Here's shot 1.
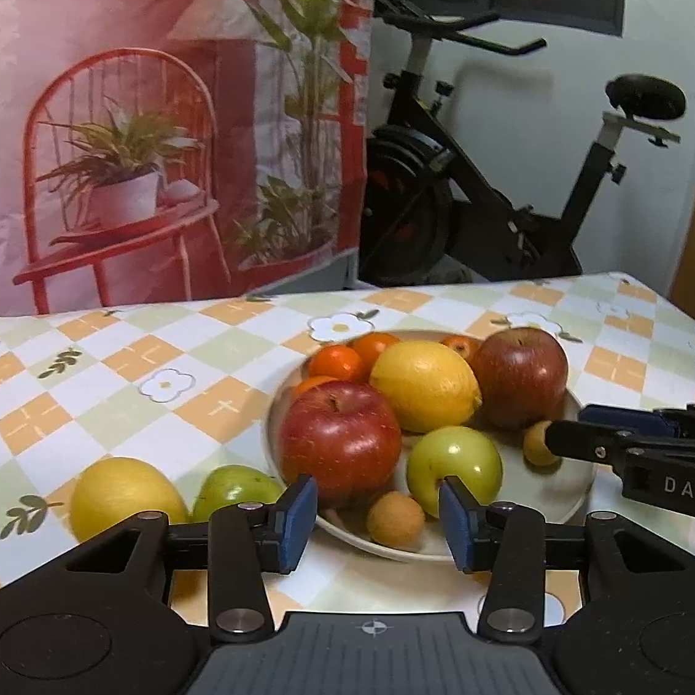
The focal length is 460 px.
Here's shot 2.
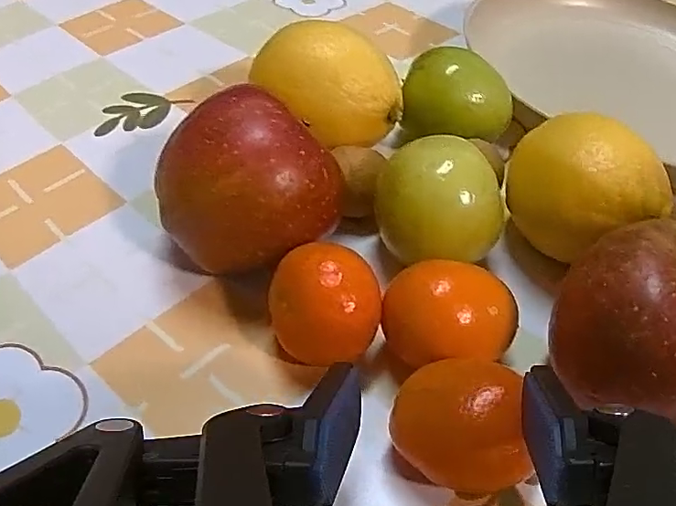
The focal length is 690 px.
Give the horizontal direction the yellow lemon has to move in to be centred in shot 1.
right
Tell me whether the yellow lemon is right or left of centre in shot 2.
right
